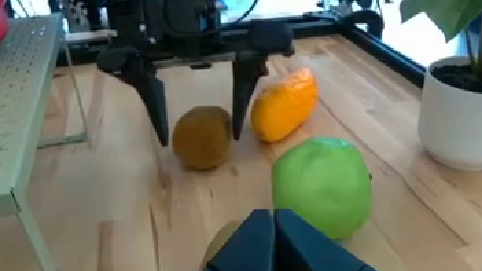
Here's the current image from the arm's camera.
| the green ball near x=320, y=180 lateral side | Right. |
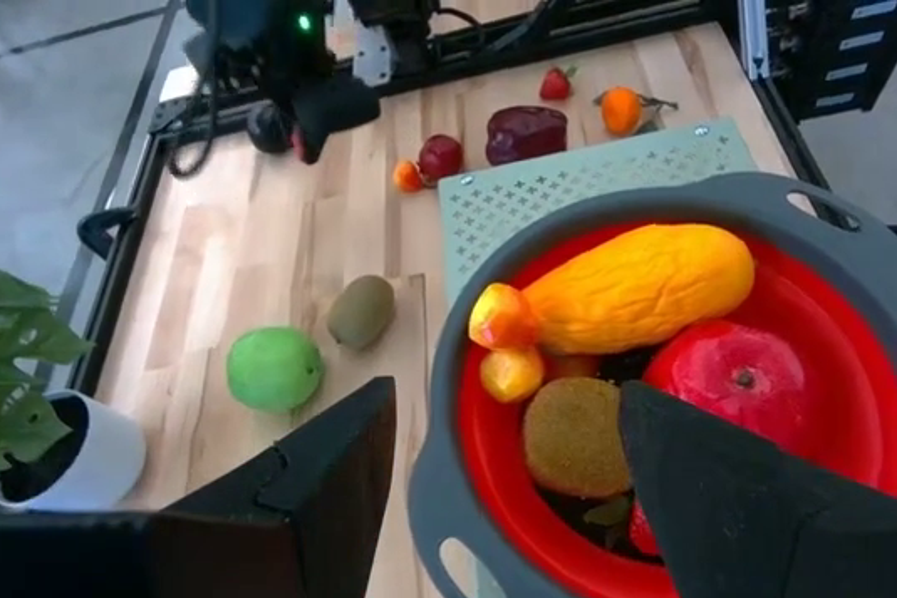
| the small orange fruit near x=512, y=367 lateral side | Right. |
